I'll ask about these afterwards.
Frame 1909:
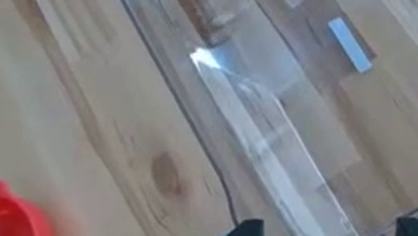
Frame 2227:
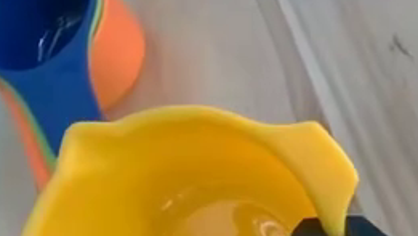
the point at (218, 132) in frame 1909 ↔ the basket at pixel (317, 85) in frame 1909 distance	7.0 centimetres
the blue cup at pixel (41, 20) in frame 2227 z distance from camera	34.0 centimetres
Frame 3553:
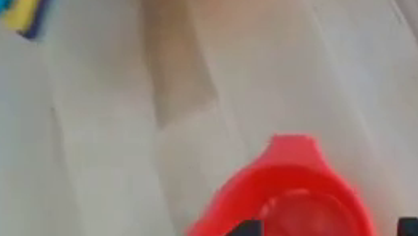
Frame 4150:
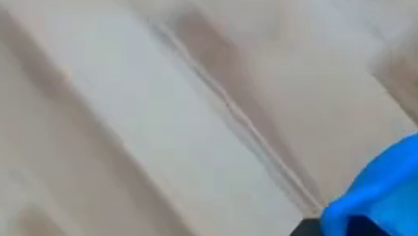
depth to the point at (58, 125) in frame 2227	27.4 centimetres
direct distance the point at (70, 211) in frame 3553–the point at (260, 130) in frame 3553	9.9 centimetres
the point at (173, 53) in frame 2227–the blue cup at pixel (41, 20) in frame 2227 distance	8.3 centimetres
